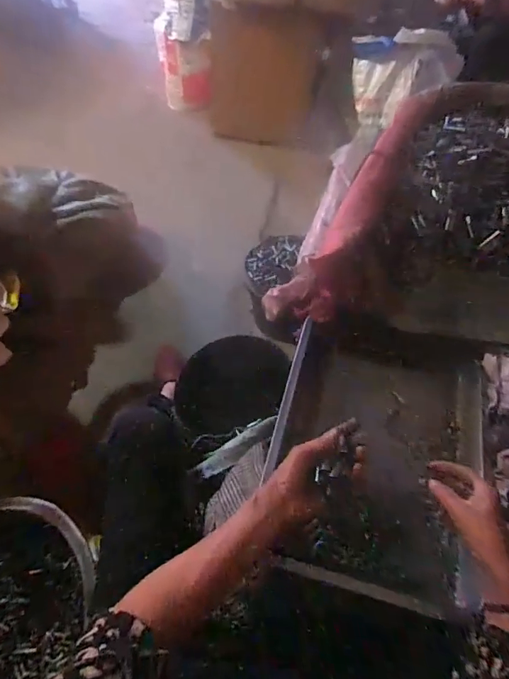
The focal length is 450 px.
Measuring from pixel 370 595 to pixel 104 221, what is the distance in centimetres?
110.4

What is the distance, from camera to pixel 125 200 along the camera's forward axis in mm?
1301

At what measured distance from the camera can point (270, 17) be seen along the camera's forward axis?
1.657m

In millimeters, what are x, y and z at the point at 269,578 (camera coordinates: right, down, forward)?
(17, 262, 487)

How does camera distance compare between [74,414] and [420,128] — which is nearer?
[420,128]

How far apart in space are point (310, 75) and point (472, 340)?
1.467m

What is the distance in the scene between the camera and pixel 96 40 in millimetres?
2369

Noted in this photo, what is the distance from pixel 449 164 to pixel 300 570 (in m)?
0.662

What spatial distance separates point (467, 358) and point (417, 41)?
0.944m

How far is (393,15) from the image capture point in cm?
144.6

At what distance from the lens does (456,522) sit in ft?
1.603

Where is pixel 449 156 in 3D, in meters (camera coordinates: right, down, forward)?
(0.327, -0.305, 0.746)

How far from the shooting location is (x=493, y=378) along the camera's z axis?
0.654 metres

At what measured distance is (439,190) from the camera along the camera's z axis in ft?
2.447

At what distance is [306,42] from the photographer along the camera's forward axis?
1.662 m

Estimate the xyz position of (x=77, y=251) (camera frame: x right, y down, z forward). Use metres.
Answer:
(-0.469, -0.232, 1.181)

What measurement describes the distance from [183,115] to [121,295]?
1142mm

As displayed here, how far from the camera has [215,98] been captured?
6.400 feet

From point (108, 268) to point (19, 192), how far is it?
0.304 m

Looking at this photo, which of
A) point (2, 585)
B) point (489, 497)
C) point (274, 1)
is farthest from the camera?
point (274, 1)

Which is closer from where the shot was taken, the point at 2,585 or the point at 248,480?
the point at 248,480

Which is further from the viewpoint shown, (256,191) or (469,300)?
(256,191)

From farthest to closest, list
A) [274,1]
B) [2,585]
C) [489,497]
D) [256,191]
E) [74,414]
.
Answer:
1. [256,191]
2. [274,1]
3. [74,414]
4. [2,585]
5. [489,497]
